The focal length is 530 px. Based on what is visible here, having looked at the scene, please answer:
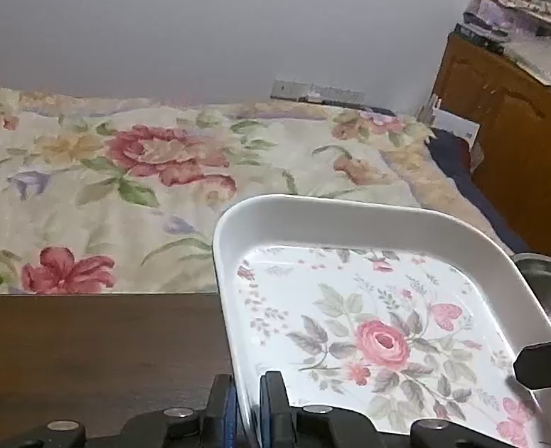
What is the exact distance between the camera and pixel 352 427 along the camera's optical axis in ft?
0.322

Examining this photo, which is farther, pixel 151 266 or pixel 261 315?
pixel 151 266

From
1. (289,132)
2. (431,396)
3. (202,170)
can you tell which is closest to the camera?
(431,396)

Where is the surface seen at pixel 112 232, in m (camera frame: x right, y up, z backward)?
(-0.260, -0.012, -0.818)

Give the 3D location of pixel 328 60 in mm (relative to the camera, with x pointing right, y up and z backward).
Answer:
(228, 696, -2162)

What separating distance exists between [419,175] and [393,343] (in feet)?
3.737

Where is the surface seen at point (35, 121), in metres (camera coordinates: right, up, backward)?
(-0.535, 0.239, -1.089)

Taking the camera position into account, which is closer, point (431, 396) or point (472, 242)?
point (431, 396)

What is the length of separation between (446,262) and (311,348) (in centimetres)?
9.8

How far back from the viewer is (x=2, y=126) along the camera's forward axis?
1.020m

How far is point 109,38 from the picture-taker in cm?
186.8

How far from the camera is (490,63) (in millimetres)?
1966

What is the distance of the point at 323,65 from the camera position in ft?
7.101

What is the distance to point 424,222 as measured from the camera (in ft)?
0.814

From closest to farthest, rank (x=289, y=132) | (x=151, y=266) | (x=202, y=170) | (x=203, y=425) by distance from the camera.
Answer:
(x=203, y=425)
(x=151, y=266)
(x=202, y=170)
(x=289, y=132)

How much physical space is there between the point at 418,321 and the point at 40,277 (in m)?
0.621

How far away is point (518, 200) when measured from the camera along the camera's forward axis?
1.825 metres

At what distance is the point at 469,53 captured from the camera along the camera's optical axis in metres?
2.084

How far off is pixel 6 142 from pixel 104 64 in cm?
105.2

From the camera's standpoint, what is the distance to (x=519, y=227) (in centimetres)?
181.4

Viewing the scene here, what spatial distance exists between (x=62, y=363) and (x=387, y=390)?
0.595 feet

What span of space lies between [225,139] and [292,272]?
1020 millimetres

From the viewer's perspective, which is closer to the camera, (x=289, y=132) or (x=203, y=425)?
(x=203, y=425)
